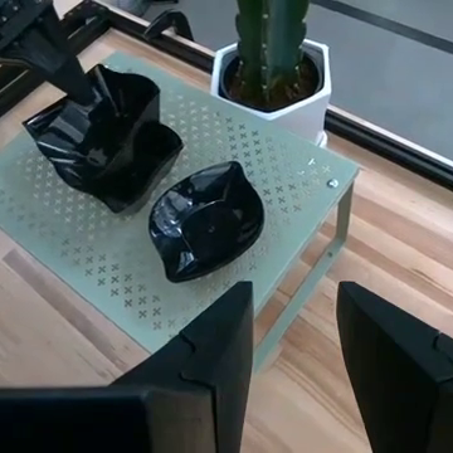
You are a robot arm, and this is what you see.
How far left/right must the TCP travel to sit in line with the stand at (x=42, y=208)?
Left by 0.214m
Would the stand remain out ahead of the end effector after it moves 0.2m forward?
Yes
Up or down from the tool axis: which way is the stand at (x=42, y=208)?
Down
